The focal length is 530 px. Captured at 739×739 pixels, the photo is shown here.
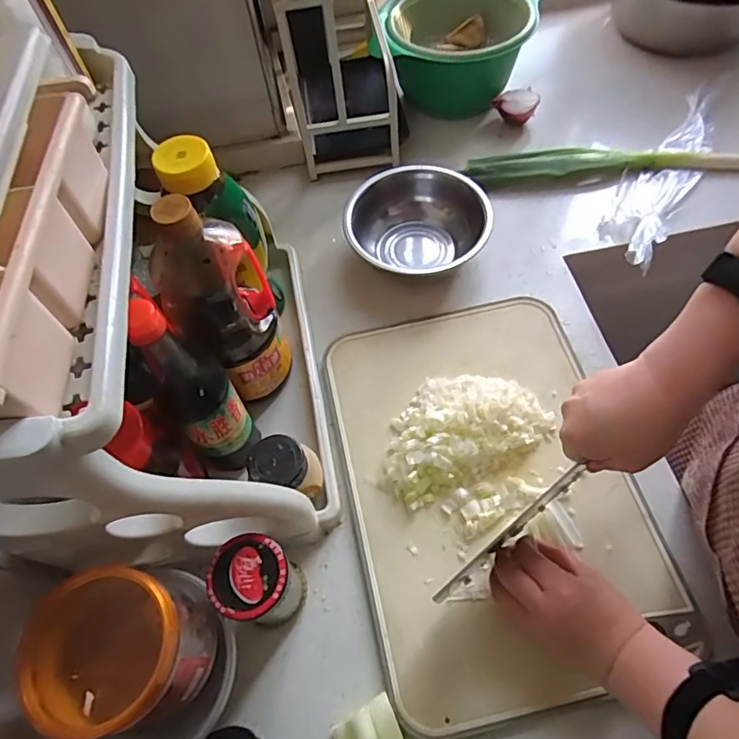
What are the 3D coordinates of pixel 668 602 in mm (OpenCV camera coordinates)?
(273, 213, 483)

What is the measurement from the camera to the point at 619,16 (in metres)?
0.950

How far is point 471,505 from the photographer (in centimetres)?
53.0

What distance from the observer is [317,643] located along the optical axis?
0.490 metres

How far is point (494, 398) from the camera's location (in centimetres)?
56.0

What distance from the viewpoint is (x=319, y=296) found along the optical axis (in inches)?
26.85

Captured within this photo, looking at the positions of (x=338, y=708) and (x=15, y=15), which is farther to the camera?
(x=338, y=708)

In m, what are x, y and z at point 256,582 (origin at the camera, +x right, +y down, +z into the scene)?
(-0.089, 0.168, 0.416)

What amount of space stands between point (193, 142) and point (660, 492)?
0.570m

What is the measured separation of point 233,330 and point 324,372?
0.512 ft

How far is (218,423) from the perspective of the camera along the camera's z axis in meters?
0.489

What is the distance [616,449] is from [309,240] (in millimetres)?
493

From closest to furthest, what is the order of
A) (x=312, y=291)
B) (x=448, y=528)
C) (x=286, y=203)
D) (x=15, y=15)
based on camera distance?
(x=15, y=15) → (x=448, y=528) → (x=312, y=291) → (x=286, y=203)

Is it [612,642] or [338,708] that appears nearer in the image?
[612,642]

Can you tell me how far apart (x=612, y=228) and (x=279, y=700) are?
2.212 ft

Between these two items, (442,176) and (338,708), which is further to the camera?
(442,176)

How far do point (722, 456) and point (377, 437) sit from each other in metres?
0.319

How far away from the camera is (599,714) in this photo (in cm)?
44.6

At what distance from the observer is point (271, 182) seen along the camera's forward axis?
0.803m

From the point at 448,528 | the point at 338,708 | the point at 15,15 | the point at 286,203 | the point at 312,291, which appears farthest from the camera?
the point at 286,203

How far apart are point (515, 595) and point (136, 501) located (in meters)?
0.304

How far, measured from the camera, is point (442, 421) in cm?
55.3

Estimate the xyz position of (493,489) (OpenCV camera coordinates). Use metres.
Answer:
(0.126, 0.123, 0.540)
